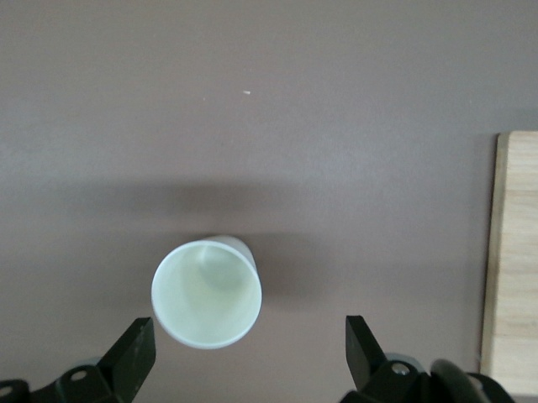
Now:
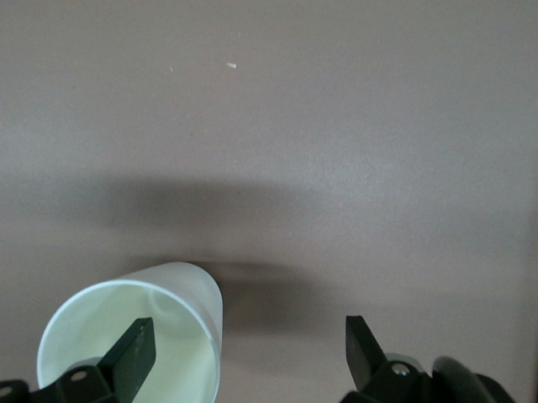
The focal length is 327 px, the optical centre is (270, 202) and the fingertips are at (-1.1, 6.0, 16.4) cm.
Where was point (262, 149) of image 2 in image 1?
[273, 150]
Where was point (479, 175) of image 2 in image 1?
[432, 157]
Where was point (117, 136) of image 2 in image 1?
[169, 150]
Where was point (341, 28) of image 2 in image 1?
[324, 59]
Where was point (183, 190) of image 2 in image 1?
[219, 185]
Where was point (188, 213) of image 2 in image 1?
[224, 201]
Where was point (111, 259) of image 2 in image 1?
[172, 237]
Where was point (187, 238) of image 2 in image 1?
[225, 218]
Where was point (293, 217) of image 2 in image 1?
[300, 198]
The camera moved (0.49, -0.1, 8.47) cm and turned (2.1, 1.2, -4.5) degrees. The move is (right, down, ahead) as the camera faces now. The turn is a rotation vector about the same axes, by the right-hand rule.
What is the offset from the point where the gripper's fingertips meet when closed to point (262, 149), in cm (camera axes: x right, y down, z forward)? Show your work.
Same point in image 1: (273, 150)
Lens distortion: small, but the shift is too small to rely on once the turn is undone
Estimated depth ~ 21.1 cm
Right of the camera = (x - centre x) * depth / focal length = (262 - 270) * 21.1 / 327 = -0.5 cm
Down from the camera = (y - centre y) * depth / focal length = (149 - 202) * 21.1 / 327 = -3.4 cm
From the fingertips = (right, down, depth) - fingertips = (-0.5, -3.4, 21.1) - (-1.1, 6.0, 16.4) = (0.6, -9.4, 4.7) cm
Would closing now pinch that exact spot? no
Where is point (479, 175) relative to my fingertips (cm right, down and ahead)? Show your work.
Same point in image 1: (432, 157)
Lens distortion: small
With the camera's turn undone = (432, 157) rotated by (-2.1, -1.2, 4.5) degrees = (426, 182)
Parallax in x = 426 - 479 = -53 px
Pixels from centre = 426 - 270 = 156 px
Depth = (focal length * move right - pixels from centre * move ahead) / parallax = (327 * 0.49 - 156 * 8.47) / (-53) = (160.23 - 1321.32) / (-53) = -1161.09 / (-53) = 21.9 cm
Right of the camera ~ 14.2 cm
Down from the camera ~ -1.8 cm
From the fingertips = (right, down, depth) - fingertips = (14.2, -1.8, 21.9) - (-1.1, 6.0, 16.4) = (15.3, -7.8, 5.5) cm
Would closing now pinch that exact spot? no
